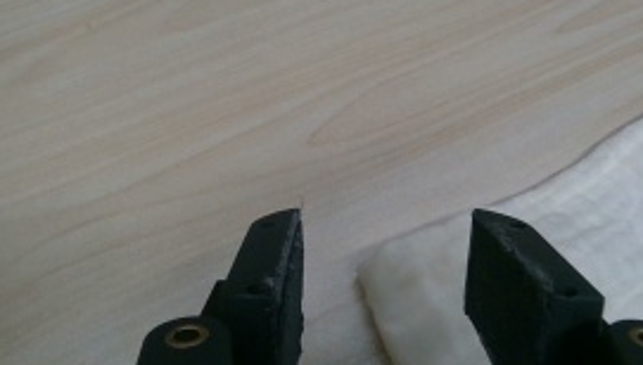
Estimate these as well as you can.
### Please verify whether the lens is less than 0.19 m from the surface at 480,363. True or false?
True.

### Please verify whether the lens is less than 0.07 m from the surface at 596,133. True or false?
False.

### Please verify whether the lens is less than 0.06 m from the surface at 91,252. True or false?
False.

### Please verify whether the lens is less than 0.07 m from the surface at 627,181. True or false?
False.

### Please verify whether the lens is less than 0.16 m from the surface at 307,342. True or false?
True.

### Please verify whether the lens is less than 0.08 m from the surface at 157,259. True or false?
False.

